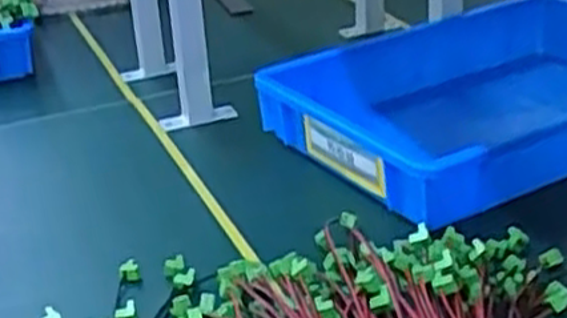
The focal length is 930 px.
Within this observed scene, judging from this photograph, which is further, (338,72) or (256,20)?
(256,20)

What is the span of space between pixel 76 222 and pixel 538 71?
0.669 metres

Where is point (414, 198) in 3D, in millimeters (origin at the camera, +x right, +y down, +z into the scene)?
(117, 36, 838)

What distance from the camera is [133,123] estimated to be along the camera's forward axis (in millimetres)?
1033

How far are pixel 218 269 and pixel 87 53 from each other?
51.6 centimetres

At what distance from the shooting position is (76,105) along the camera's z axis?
3.411ft

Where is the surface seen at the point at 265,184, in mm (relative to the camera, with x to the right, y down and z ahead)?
(-20, 27, 998)

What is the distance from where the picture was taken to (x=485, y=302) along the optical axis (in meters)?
0.709

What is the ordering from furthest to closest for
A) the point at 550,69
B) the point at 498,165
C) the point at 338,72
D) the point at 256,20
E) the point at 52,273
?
the point at 256,20, the point at 550,69, the point at 338,72, the point at 498,165, the point at 52,273

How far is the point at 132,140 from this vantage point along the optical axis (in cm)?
97.5

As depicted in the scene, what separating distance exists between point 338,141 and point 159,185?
0.180 metres

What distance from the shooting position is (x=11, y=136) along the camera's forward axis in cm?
103.4

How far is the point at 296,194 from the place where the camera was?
3.111 ft

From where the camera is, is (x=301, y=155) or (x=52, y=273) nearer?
(x=52, y=273)

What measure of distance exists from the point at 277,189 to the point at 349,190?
10.2 cm

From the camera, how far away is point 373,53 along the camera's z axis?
1.081 m

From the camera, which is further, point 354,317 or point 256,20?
point 256,20

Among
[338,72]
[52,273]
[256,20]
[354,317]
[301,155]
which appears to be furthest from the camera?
[256,20]

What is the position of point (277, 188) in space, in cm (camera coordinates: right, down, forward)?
(-0.7, 3.1, 97.6)

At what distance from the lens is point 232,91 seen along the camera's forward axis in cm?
112.7

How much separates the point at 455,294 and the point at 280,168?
1.106ft

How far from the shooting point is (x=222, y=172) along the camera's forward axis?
3.478 ft

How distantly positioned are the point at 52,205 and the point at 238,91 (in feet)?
1.082
